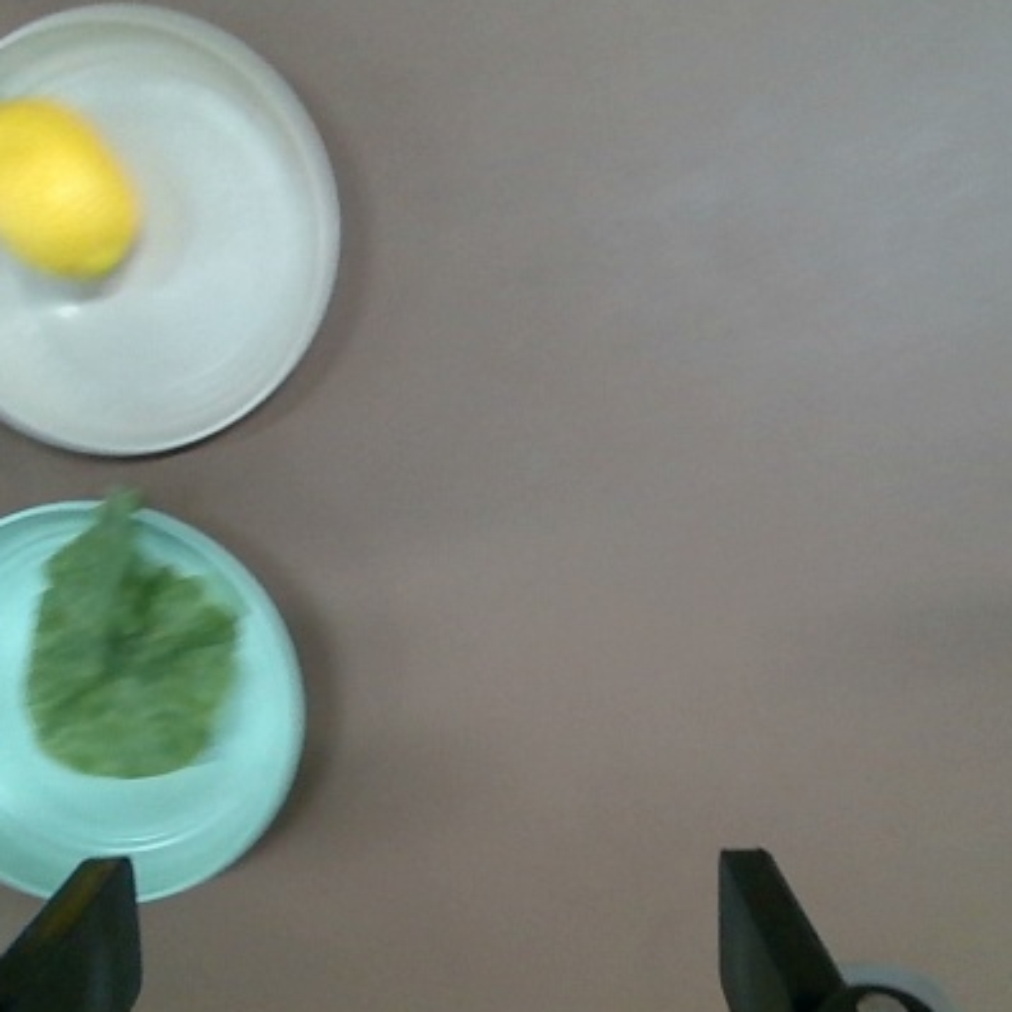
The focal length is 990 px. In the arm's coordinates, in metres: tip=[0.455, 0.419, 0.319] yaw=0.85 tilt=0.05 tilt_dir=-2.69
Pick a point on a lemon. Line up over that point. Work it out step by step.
Lemon: pixel (49, 187)
Where the gripper would land: (501, 568)
Error right in the image ≈ -0.182 m
Error up in the image ≈ 0.169 m
Image right, in the arm's axes = (cos(yaw), sin(yaw)) = (cos(0.85), sin(0.85)) = (0.660, 0.751)
Image up, in the arm's axes = (-sin(yaw), cos(yaw)) = (-0.751, 0.660)
Move = error right × image right + error up × image up = -0.182 × (0.660, 0.751) + 0.169 × (-0.751, 0.660) = (-0.247, -0.025) m
New position = tip + move = (0.455, 0.419) + (-0.247, -0.025) = (0.208, 0.394) m
Length of the move = √((-0.247)² + (-0.025)²) = 0.248 m
Lined up to begin with (within 0.02 m)? 0.248 ≥ 0.02, so no
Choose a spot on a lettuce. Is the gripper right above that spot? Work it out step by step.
Lettuce: pixel (129, 655)
Where the gripper would land: (501, 568)
Error right in the image ≈ -0.175 m
Error up in the image ≈ -0.037 m
Image right, in the arm's axes = (cos(yaw), sin(yaw)) = (cos(0.85), sin(0.85)) = (0.660, 0.751)
Image up, in the arm's axes = (-sin(yaw), cos(yaw)) = (-0.751, 0.660)
Move = error right × image right + error up × image up = -0.175 × (0.660, 0.751) + (-0.037) × (-0.751, 0.660) = (-0.088, -0.156) m
New position = tip + move = (0.455, 0.419) + (-0.088, -0.156) = (0.367, 0.263) m
Length of the move = √((-0.088)² + (-0.156)²) = 0.179 m
Lined up (within 0.02 m)? 0.179 ≥ 0.02, so no
